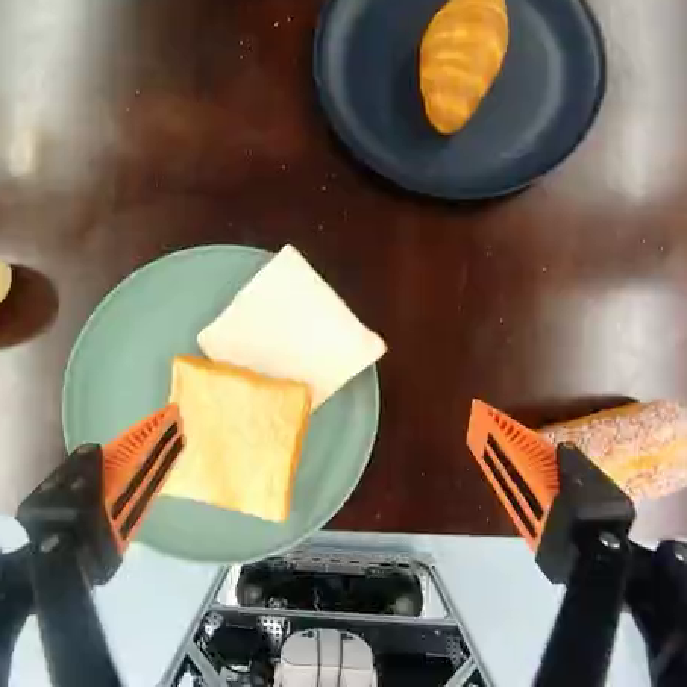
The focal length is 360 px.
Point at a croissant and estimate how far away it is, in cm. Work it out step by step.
Pixel: (467, 35)
Opposite edges: (427, 25), (498, 70)
Apparent span = √((498 − 427)² + (70 − 25)²) = 84 px
Actual span ≈ 6.9 cm
Distance from the camera = focal length × actual span / apparent span = 360 × 6.9 / 84 = 29.6 cm
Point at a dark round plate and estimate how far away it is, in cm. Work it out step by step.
Pixel: (539, 109)
Opposite edges: (316, 79), (604, 79)
Apparent span = 604 − 316 = 288 px
Actual span ≈ 25.4 cm
Distance from the camera = focal length × actual span / apparent span = 360 × 25.4 / 288 = 31.8 cm
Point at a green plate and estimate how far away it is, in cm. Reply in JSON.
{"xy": [147, 322], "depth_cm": 31.5}
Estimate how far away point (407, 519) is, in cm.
31.1
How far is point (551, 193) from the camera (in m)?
0.321
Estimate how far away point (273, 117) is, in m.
0.329
